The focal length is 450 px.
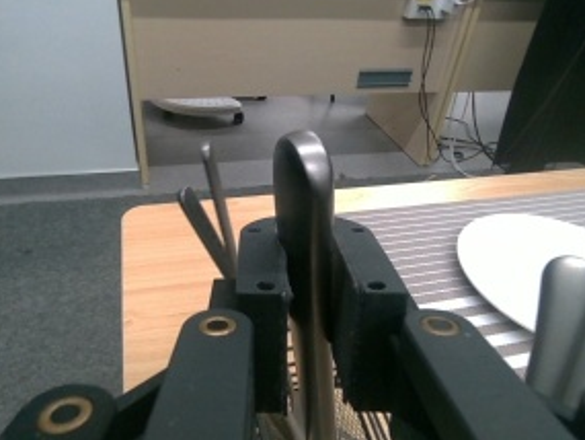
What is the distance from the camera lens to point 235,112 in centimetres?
204.1

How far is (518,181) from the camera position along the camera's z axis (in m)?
0.630

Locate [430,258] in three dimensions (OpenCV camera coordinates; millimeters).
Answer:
(141, 39, 471)

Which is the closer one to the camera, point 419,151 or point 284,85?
point 284,85

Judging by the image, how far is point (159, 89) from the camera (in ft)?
4.707

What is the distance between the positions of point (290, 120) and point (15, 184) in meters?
1.254

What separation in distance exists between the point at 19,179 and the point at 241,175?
2.528 feet

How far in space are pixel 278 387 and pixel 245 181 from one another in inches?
63.62

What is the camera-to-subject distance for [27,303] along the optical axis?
107.3cm

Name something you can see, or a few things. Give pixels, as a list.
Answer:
- utensil handle [304,177]

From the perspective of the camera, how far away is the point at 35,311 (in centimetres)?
105.7

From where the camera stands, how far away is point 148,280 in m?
0.399

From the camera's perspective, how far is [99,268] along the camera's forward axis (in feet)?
3.967

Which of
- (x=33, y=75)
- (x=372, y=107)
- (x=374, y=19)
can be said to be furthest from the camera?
(x=372, y=107)

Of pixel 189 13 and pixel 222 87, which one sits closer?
pixel 189 13

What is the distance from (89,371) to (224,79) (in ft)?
3.248

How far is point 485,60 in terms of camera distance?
5.683 ft

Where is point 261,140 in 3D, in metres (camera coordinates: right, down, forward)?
(-0.140, -0.348, 1.970)
